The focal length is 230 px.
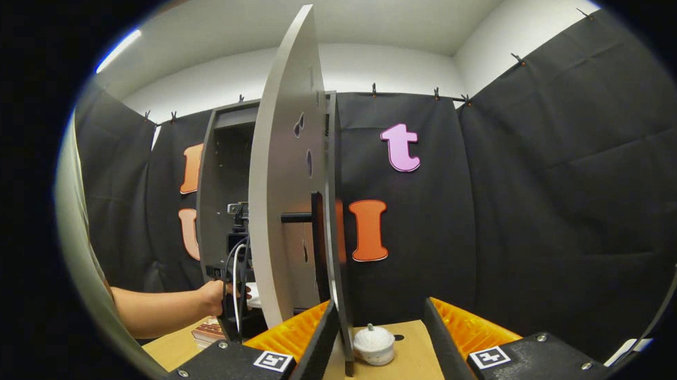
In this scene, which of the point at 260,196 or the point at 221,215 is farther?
the point at 221,215

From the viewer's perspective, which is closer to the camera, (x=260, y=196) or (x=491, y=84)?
(x=260, y=196)

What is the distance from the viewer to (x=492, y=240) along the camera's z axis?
611 millimetres

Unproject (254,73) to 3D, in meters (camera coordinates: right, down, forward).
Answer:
(-0.680, -0.996, 1.386)

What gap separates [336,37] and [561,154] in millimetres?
1789

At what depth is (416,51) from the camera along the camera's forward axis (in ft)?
4.728

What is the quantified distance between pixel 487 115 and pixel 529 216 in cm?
45.8

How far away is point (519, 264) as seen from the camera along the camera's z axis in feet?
1.585

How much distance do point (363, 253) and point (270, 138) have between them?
0.634m

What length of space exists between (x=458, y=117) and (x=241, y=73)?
62.72 inches

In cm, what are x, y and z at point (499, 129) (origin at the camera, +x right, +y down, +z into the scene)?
(55.1, -25.8, 60.2)

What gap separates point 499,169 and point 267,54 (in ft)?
6.124

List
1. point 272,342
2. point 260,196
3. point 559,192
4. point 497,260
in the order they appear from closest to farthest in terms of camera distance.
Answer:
point 272,342 → point 260,196 → point 559,192 → point 497,260

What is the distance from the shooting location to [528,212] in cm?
48.3

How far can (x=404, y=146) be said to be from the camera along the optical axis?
0.748m

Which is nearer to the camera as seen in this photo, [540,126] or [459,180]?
[540,126]

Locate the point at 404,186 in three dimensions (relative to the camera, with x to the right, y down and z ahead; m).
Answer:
(0.221, -0.014, 0.725)

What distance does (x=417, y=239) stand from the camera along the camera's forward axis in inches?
27.00

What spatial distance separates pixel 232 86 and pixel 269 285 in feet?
5.748

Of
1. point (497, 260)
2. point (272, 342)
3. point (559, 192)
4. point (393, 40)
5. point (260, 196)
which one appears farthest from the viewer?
point (393, 40)

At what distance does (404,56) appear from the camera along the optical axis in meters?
1.412

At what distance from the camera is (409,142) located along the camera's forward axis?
75.4 centimetres

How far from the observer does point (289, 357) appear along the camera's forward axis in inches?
2.50
